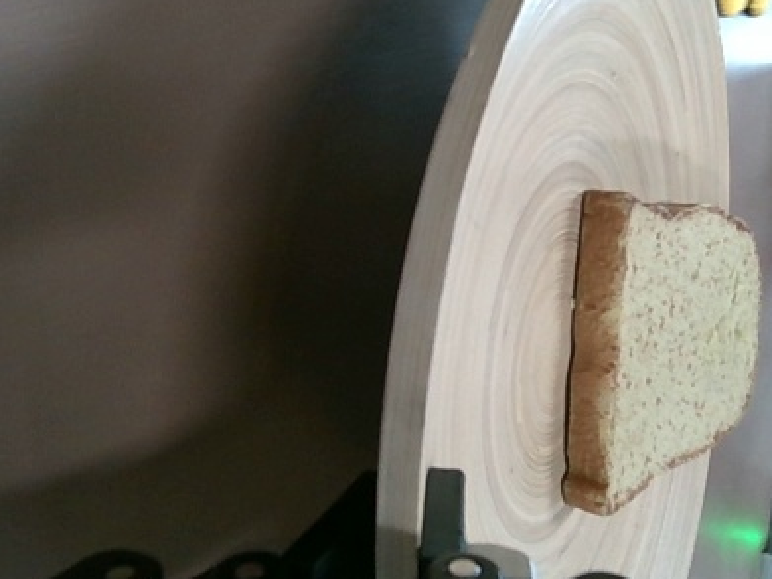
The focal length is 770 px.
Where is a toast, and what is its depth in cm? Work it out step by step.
Position in the image: (662, 344)
Edge pixels: (653, 481), (673, 205)
Size in pixels = sqrt((673 - 653)^2 + (481 - 205)^2) = 277 px
Actual size: about 10.1 cm
Depth = focal length * actual size / size in pixels = 770 * 10.1 / 277 = 28.1 cm
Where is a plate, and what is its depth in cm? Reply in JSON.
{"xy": [504, 267], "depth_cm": 20.5}
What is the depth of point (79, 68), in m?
0.142
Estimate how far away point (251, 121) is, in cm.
18.2
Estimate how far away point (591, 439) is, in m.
0.256
